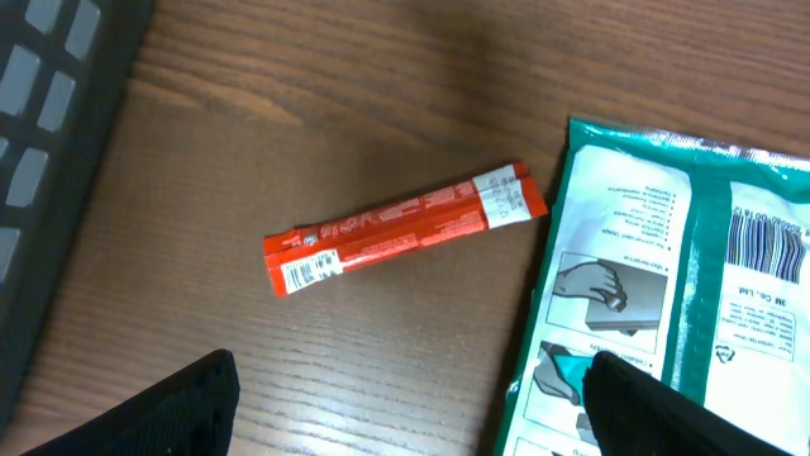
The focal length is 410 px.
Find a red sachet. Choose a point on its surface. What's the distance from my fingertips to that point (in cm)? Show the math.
Where the fingertips would meet: pixel (403, 374), depth ≈ 9.5 cm
Red sachet: pixel (405, 228), depth ≈ 22.9 cm
Forward = object depth - fingertip depth = 22.9 - 9.5 = 13.4 cm
Right of the fingertips ≈ 0.0 cm
Down from the fingertips ≈ -3.4 cm
Distance = sqrt(forward^2 + right^2 + down^2) = sqrt(13.4^2 + 0.0^2 + (-3.4)^2) = 13.8 cm
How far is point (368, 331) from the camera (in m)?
0.23
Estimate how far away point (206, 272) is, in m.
0.23
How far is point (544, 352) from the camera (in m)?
0.20
